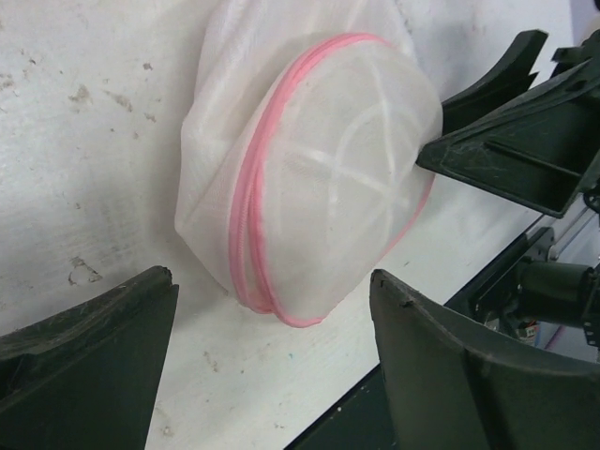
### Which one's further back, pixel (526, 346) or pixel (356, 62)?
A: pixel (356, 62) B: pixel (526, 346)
A

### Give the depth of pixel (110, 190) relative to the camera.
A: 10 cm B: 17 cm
B

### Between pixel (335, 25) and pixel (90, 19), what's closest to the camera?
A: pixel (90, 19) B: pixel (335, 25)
A

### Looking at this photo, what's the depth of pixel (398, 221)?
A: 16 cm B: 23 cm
B

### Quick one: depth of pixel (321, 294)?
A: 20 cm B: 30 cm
A

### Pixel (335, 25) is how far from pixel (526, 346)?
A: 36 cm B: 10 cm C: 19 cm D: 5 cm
C

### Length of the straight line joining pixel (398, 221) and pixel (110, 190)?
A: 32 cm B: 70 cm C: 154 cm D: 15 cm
D

